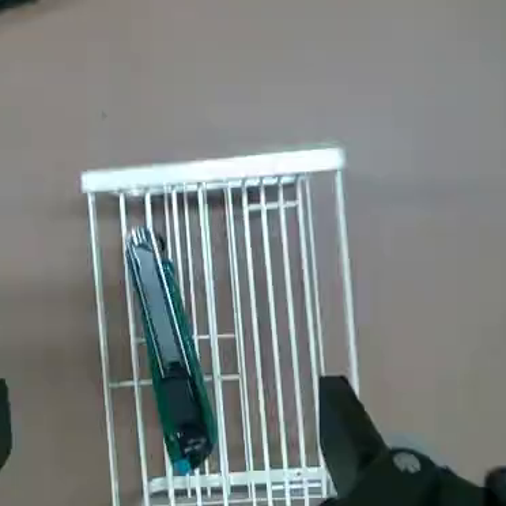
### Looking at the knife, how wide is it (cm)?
Something like 3.9 cm.

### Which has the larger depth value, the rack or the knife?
The knife, it's more distant.

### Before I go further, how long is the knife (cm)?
20.4 cm.

